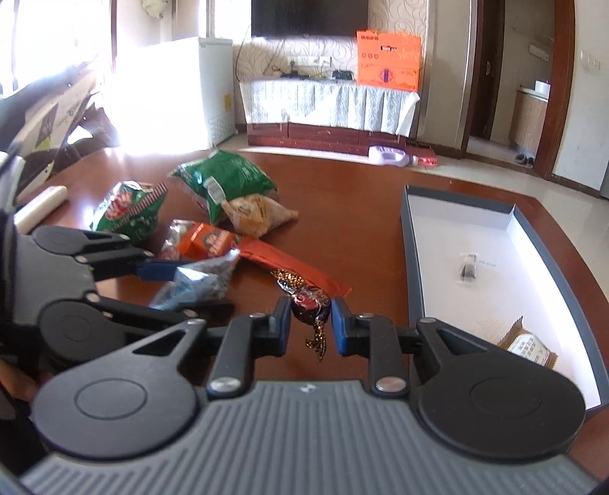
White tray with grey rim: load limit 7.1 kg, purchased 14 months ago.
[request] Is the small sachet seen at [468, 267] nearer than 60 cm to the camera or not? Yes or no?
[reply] yes
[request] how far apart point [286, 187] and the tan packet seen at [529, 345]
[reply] Around 37.9 cm.
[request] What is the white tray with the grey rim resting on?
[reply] It is resting on a brown wooden table.
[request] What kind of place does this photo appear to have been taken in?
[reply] It appears to have been taken in a room of a home, such as a living or dining room.
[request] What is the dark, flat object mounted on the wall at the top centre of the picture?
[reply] It is a television.
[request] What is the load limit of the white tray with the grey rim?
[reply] 7.1 kg
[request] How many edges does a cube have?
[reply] 12 edges
